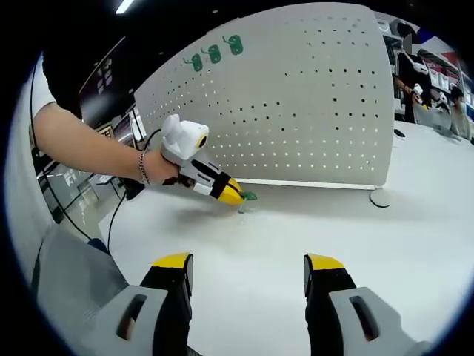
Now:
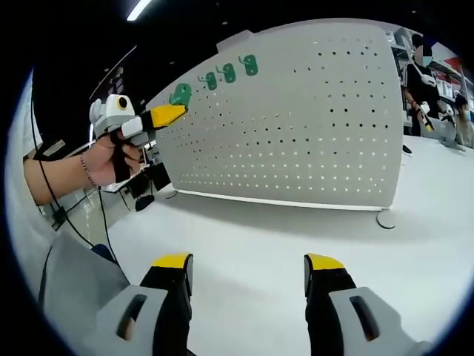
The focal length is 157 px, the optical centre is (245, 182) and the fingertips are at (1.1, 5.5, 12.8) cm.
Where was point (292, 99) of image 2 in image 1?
[278, 76]
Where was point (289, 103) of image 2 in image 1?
[274, 78]
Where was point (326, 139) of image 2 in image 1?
[313, 114]
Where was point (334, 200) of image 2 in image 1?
[325, 178]
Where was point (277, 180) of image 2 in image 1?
[264, 159]
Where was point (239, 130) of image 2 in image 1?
[225, 109]
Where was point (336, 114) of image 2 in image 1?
[323, 88]
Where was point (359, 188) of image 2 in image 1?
[350, 165]
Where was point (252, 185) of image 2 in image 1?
[239, 165]
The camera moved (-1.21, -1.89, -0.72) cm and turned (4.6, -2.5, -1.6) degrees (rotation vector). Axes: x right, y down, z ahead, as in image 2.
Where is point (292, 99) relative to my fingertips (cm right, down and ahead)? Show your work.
In image 1: (278, 76)
Lens distortion: too large to triangulate
Estimated depth ≈ 24.3 cm
Right of the camera ≈ 8.4 cm
Down from the camera ≈ -14.7 cm
From the fingertips = (right, down, depth) - fingertips = (8.4, -14.7, 24.3) - (1.1, 5.5, 12.8) = (7.3, -20.2, 11.5) cm
Between the fingers? no
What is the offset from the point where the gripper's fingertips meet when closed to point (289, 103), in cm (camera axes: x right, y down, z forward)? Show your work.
In image 1: (274, 78)
Lens distortion: too large to triangulate
Estimated depth ≈ 24.9 cm
Right of the camera ≈ 7.9 cm
Down from the camera ≈ -14.1 cm
From the fingertips = (right, down, depth) - fingertips = (7.9, -14.1, 24.9) - (1.1, 5.5, 12.8) = (6.8, -19.6, 12.1) cm
Between the fingers? no
